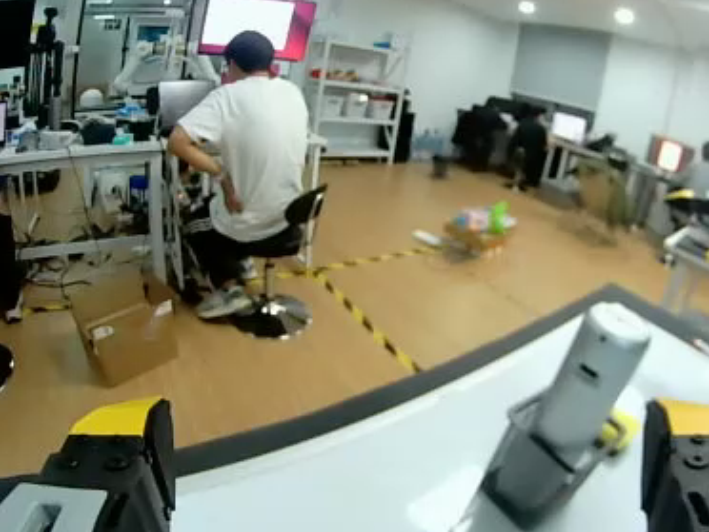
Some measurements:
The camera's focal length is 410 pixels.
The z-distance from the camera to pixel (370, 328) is 186.9 centimeters.
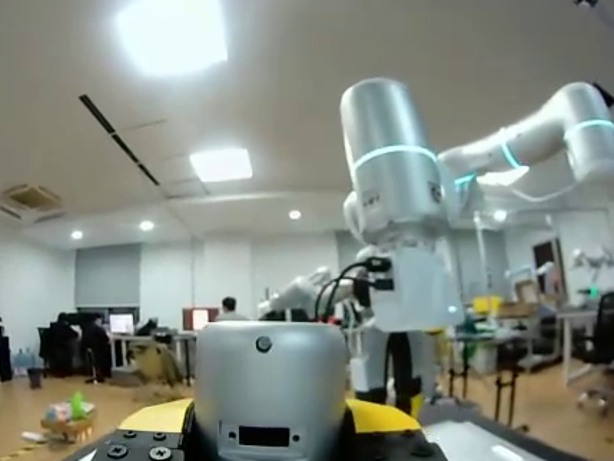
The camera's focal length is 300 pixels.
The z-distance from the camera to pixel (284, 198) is 401.4 centimeters.
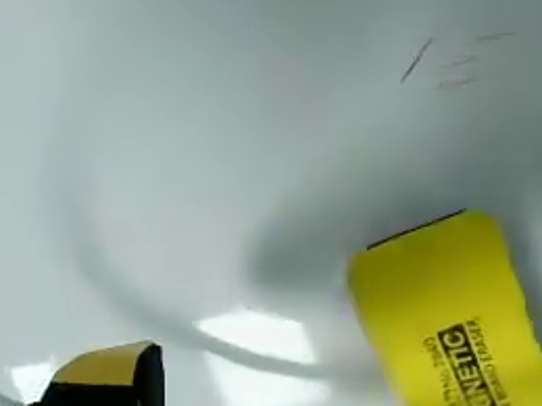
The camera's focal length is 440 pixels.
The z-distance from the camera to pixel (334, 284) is 16.0 centimeters.
